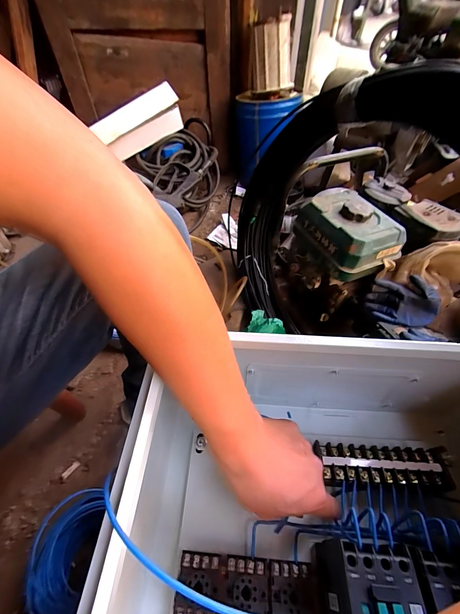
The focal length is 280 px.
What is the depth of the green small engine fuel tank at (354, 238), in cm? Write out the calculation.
Endpoints: (312, 197), (396, 259)
Physical size: about 26.5 cm
Apparent size = sqrt((396 - 312)^2 + (259 - 197)^2) = 104 px
Distance = focal length * physical size / apparent size = 280 * 26.5 / 104 = 71.3 cm
